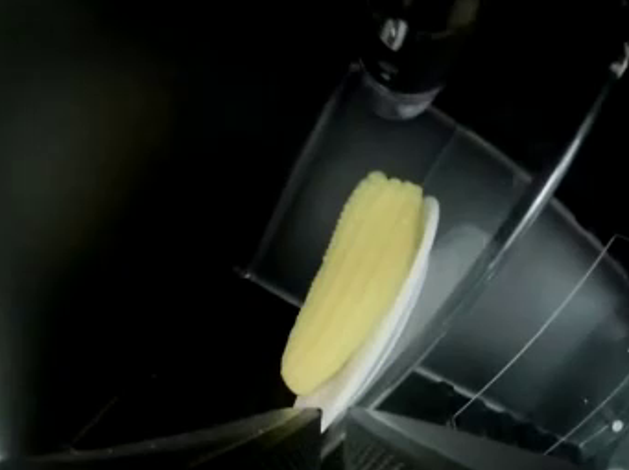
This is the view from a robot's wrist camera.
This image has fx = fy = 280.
Width-wise, the corn comes in at 42 mm.
In this image, the depth of the corn is roughly 135 mm.
